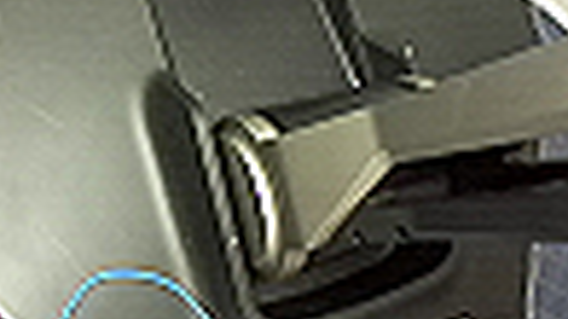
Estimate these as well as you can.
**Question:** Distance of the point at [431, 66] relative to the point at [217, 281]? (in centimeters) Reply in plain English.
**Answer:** The Euclidean distance from the point at [217, 281] to the point at [431, 66] measures 30.8 cm.

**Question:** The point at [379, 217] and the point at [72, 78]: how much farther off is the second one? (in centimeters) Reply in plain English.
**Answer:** The depth of the point at [72, 78] exceeds that of the point at [379, 217] by 10.5 cm.

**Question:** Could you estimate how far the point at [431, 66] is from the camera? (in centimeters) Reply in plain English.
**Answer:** From the lens, the point at [431, 66] is about 54.4 cm away.

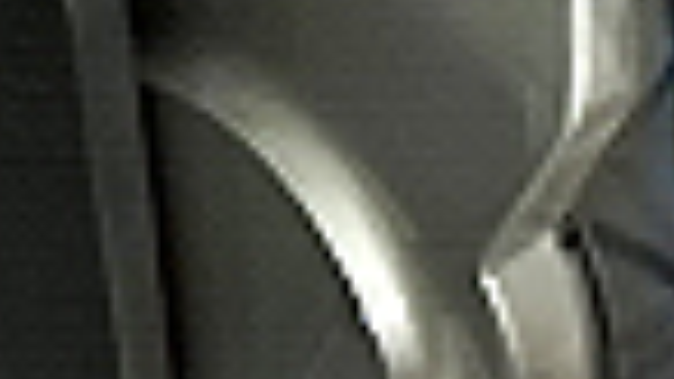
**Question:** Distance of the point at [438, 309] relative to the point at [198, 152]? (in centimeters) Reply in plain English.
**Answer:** The Euclidean distance from the point at [198, 152] to the point at [438, 309] measures 4.3 cm.

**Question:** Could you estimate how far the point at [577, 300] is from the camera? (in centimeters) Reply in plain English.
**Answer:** From the lens, the point at [577, 300] is about 12.3 cm away.

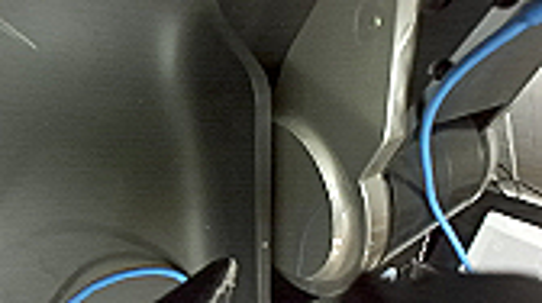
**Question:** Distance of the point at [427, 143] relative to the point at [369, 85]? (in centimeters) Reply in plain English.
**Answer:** The Euclidean distance from the point at [369, 85] to the point at [427, 143] measures 4.0 cm.

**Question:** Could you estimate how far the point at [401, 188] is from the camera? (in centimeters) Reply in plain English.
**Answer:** From the lens, the point at [401, 188] is about 15.4 cm away.

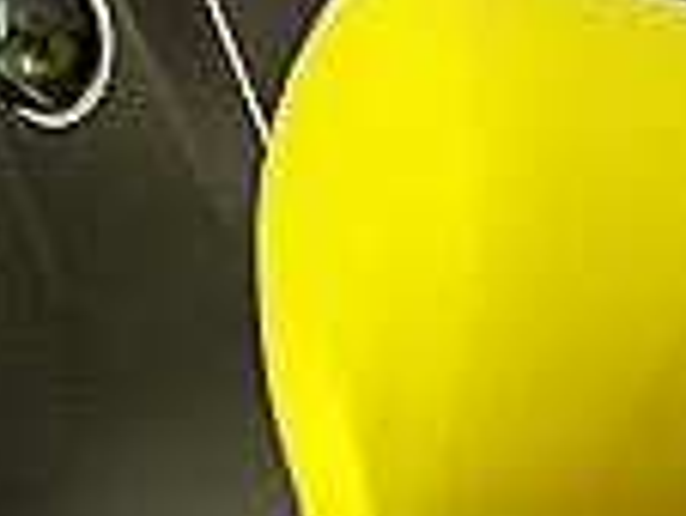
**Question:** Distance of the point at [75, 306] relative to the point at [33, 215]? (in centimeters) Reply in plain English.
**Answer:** The Euclidean distance from the point at [33, 215] to the point at [75, 306] measures 3.4 cm.

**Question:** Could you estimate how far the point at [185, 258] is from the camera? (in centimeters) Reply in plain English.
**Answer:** From the lens, the point at [185, 258] is about 15.9 cm away.

